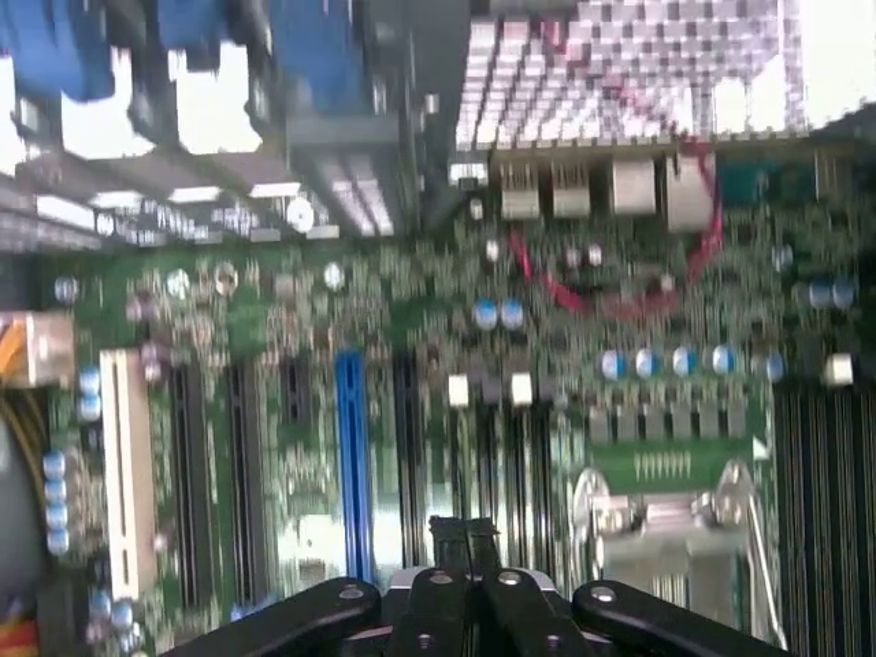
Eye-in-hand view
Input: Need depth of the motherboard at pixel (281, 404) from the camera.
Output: It's 201 mm away.
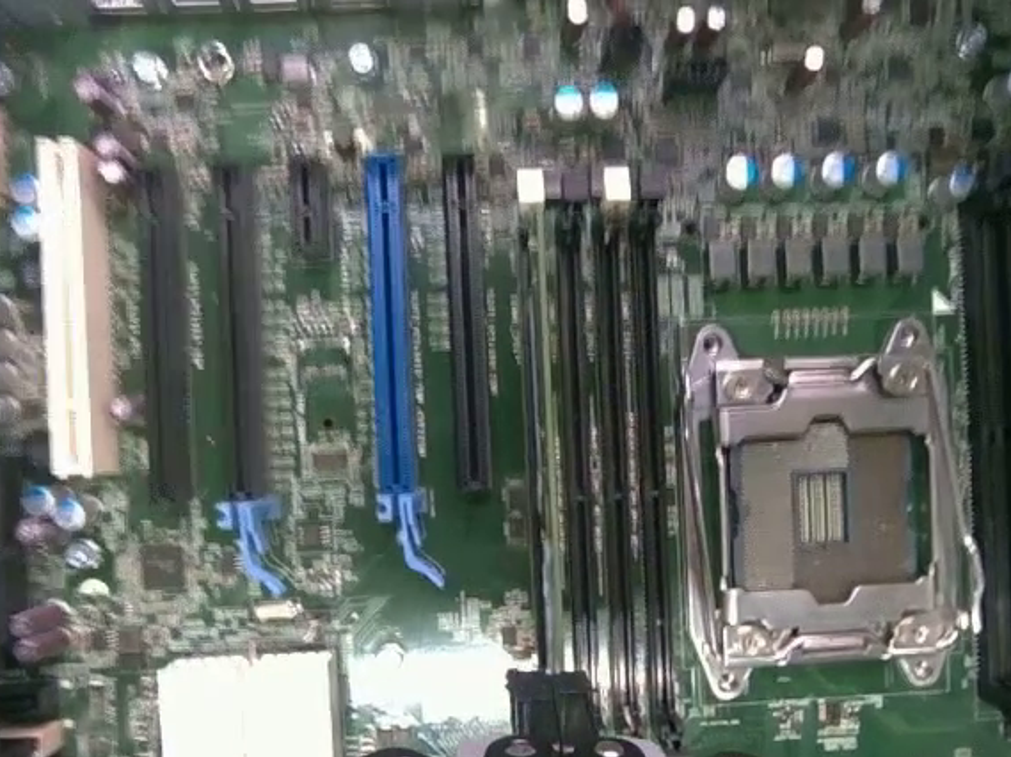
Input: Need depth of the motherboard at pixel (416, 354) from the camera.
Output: It's 191 mm away.
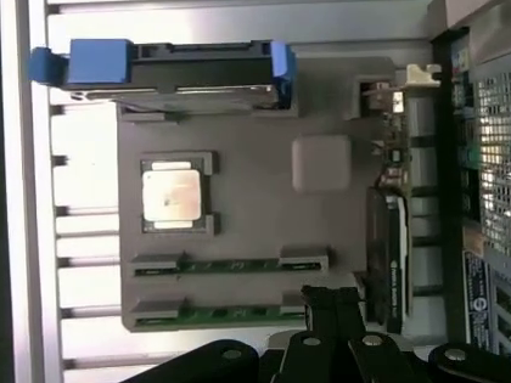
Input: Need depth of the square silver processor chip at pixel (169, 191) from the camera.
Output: It's 356 mm away.
